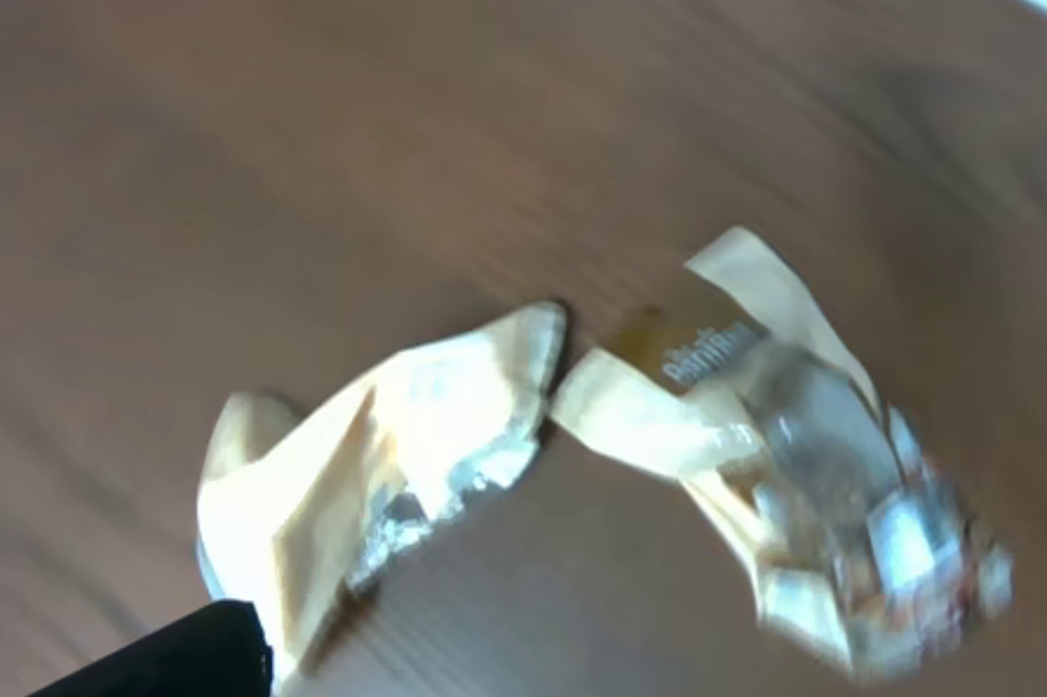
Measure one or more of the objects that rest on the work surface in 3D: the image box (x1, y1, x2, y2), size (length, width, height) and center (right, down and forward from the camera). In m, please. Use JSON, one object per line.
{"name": "crumpled plastic wrapper", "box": [197, 303, 566, 695], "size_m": [0.176, 0.140, 0.064], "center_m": [-0.055, 0.065, 0.368]}
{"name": "crumpled plastic wrapper", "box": [552, 230, 1012, 681], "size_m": [0.230, 0.145, 0.051], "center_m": [0.135, 0.054, 0.355]}

